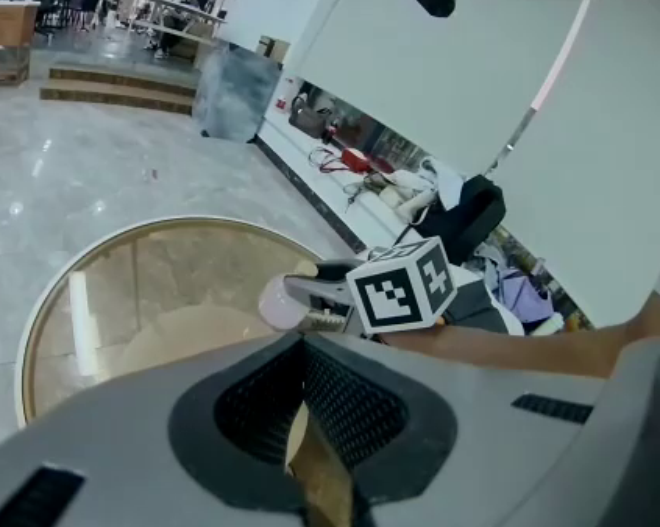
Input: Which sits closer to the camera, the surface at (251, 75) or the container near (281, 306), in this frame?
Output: the container near (281, 306)
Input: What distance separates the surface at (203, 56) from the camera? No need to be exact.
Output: ~7ft
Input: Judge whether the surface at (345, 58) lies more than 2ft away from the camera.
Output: yes
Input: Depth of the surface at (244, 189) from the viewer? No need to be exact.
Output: ~5ft
